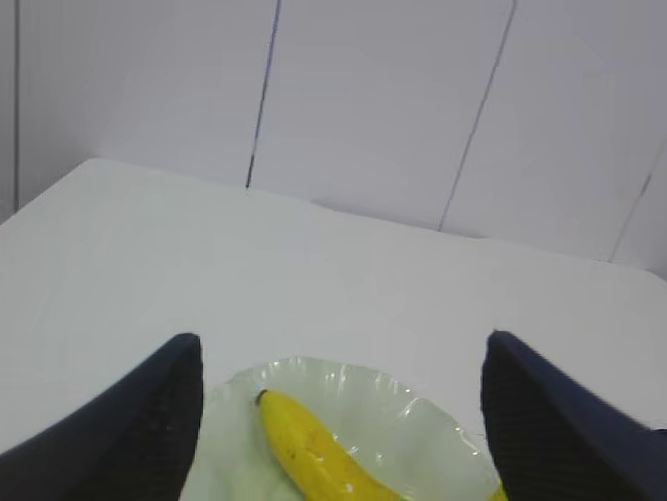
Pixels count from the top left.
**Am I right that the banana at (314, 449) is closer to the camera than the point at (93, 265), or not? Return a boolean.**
True

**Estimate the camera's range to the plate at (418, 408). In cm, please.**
It's roughly 42.9 centimeters from the lens.

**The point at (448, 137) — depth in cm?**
Around 100.6 centimeters.

